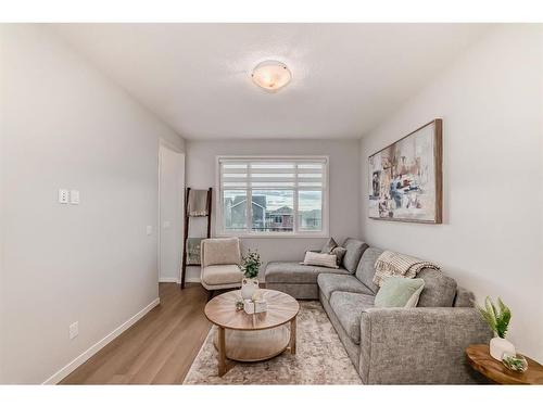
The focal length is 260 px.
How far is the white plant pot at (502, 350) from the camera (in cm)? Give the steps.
Edges: (489, 349), (515, 349)
Physical size: about 14.4 cm
Apparent size = 515 - 489 = 26 px
Distance = focal length * physical size / apparent size = 260 * 14.4 / 26 = 144.0 cm
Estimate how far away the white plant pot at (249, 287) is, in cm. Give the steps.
Edges: (249, 278), (249, 299)
Physical size: about 19.8 cm
Apparent size = 299 - 278 = 21 px
Distance = focal length * physical size / apparent size = 260 * 19.8 / 21 = 245.1 cm
